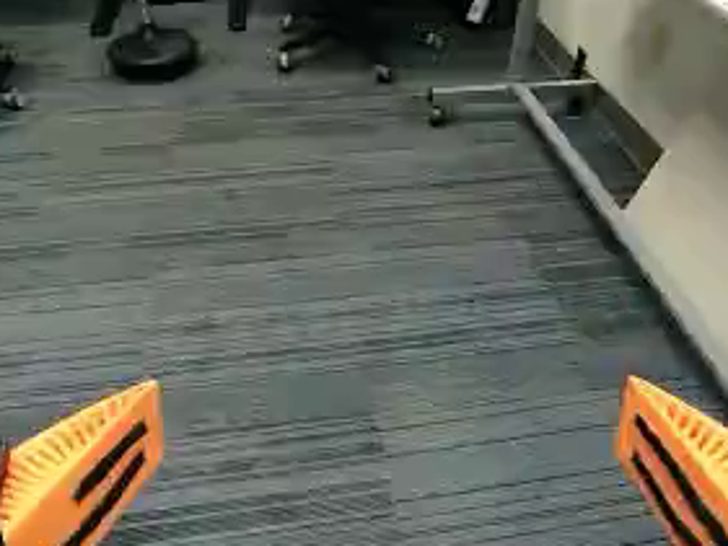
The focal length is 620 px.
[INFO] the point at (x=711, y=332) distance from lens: 4.1 ft
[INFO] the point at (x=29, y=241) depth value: 5.0 ft
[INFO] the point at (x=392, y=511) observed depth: 3.4 ft
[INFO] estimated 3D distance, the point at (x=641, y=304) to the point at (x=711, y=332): 0.5 ft
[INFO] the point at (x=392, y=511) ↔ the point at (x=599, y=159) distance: 4.1 ft
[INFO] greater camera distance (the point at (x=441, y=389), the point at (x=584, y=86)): the point at (x=584, y=86)
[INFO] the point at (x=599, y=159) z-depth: 5.9 ft
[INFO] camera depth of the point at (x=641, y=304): 4.5 ft
